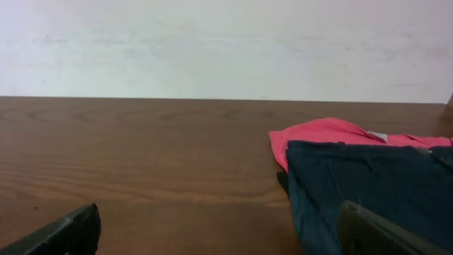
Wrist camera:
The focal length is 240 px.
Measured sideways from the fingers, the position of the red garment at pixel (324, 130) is twenty centimetres to the right.
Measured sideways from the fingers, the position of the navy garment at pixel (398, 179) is twenty-five centimetres to the right.
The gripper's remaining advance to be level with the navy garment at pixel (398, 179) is twenty centimetres.
